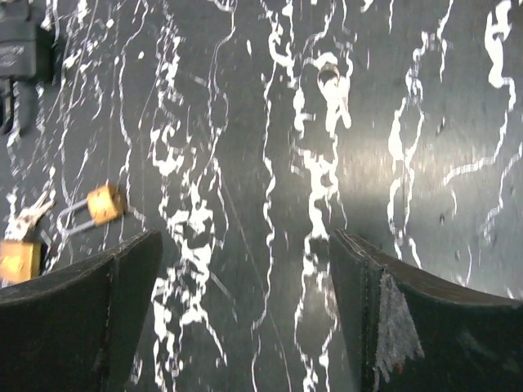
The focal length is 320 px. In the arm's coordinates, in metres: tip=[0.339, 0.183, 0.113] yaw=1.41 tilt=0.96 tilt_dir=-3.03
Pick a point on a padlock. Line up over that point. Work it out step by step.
Padlock: at (104, 202)
Where the gripper would land: (294, 225)
Offset right in the image: about -0.166 m
Offset up in the image: about 0.018 m
Image right, in the arm's axes = (cos(yaw), sin(yaw)) = (cos(1.41), sin(1.41)) = (0.160, 0.987)
Image up, in the arm's axes = (-sin(yaw), cos(yaw)) = (-0.987, 0.160)
Move = offset right * image right + offset up * image up = -0.166 * (0.160, 0.987) + 0.018 * (-0.987, 0.160) = (-0.044, -0.161) m
New position = tip + move = (0.339, 0.183) + (-0.044, -0.161) = (0.295, 0.022) m
Length of the move = sqrt((-0.044)^2 + (-0.161)^2) = 0.167 m
Already lined up (within 0.02 m)? 0.167 >= 0.02, so no
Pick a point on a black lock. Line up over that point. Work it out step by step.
Black lock: at (26, 44)
Where the gripper would land: (294, 225)
Offset right in the image: about -0.244 m
Offset up in the image: about 0.163 m
Image right, in the arm's axes = (cos(yaw), sin(yaw)) = (cos(1.41), sin(1.41)) = (0.160, 0.987)
Image up, in the arm's axes = (-sin(yaw), cos(yaw)) = (-0.987, 0.160)
Move = offset right * image right + offset up * image up = -0.244 * (0.160, 0.987) + 0.163 * (-0.987, 0.160) = (-0.200, -0.215) m
New position = tip + move = (0.339, 0.183) + (-0.200, -0.215) = (0.139, -0.032) m
Length of the move = sqrt((-0.200)^2 + (-0.215)^2) = 0.294 m
Already lined up (within 0.02 m)? 0.294 >= 0.02, so no
